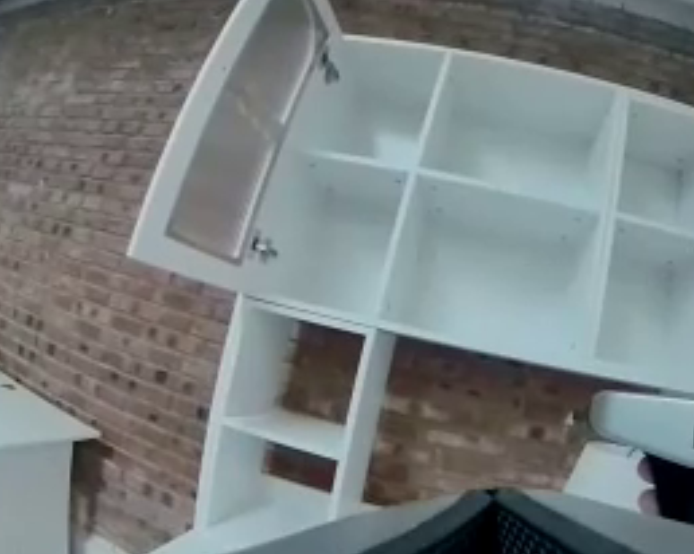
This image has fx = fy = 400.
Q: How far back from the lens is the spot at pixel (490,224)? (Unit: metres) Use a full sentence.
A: The spot at pixel (490,224) has a depth from the camera of 0.937 m.
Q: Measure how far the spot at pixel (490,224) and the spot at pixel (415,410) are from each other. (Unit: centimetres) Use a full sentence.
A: The real-world distance between the spot at pixel (490,224) and the spot at pixel (415,410) is approximately 50.9 cm.
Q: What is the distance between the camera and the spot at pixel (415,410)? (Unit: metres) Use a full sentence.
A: The distance from the camera to the spot at pixel (415,410) is 0.997 m.
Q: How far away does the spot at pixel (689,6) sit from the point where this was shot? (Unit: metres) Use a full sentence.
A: From the viewpoint of this photo, the spot at pixel (689,6) is 0.989 m away.
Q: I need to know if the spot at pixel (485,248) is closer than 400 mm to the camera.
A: nope
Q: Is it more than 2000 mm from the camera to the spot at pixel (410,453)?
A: nope
